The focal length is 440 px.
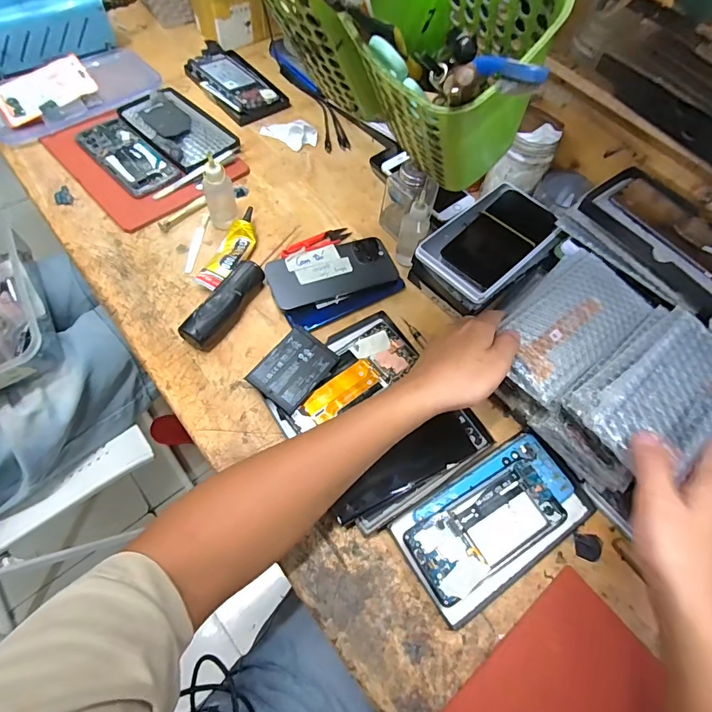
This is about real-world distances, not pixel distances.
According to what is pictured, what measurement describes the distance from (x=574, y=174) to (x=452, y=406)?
405mm

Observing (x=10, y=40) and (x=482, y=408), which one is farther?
(x=10, y=40)

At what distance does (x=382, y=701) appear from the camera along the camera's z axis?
0.358m

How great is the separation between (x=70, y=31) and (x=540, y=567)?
38.28 inches

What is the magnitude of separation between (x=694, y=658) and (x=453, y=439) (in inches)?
9.69

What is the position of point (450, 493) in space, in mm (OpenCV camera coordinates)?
(94, 138, 441)

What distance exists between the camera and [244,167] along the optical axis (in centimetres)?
63.9

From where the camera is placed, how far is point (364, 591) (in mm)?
397

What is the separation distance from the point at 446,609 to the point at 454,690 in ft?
0.196

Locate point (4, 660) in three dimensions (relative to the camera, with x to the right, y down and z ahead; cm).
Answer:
(-17.7, 15.3, 22.2)

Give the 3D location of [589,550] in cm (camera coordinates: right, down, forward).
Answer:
(22.9, 19.1, 43.1)

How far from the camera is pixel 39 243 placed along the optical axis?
0.764 metres

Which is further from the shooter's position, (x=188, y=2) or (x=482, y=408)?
(x=188, y=2)

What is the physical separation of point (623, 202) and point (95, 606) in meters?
0.587

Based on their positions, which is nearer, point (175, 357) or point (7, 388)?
point (175, 357)

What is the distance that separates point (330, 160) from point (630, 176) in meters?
0.399

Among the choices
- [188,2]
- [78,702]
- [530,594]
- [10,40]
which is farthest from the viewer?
[188,2]

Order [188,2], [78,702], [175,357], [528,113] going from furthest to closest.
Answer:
[188,2] → [528,113] → [175,357] → [78,702]

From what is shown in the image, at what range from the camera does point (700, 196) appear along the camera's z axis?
481mm

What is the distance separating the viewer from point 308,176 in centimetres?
65.1

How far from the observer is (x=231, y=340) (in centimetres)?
51.1

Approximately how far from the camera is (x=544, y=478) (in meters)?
0.456

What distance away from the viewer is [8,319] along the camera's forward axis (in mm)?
592
